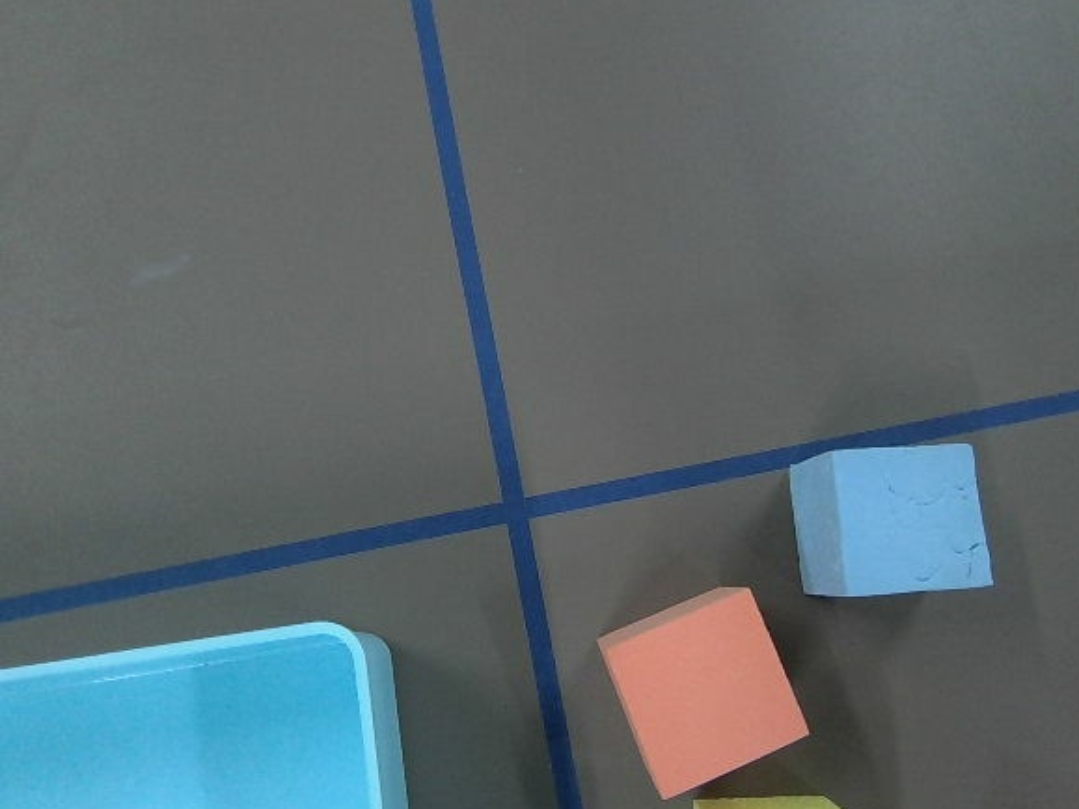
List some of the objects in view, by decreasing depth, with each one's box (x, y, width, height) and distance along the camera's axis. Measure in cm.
- light blue cube: [790, 444, 203, 152]; 35.1 cm
- orange cube: [598, 587, 211, 213]; 33.4 cm

